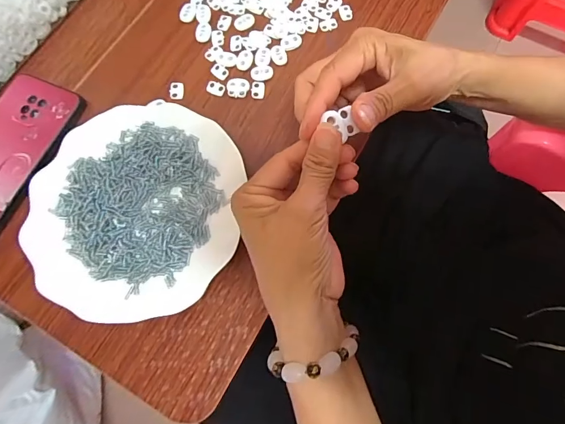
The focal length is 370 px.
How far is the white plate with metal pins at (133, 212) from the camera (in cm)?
32.6
